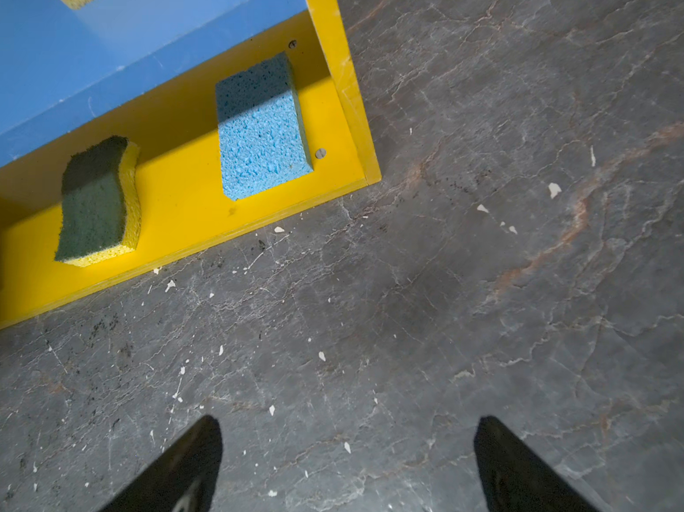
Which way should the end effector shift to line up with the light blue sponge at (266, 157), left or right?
Left.
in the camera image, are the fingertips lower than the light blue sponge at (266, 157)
Yes.
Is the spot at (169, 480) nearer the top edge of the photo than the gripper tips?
No.
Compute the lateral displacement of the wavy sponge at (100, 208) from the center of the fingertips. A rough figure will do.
Left by 23cm.
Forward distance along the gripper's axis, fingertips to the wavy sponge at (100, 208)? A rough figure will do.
~19cm.
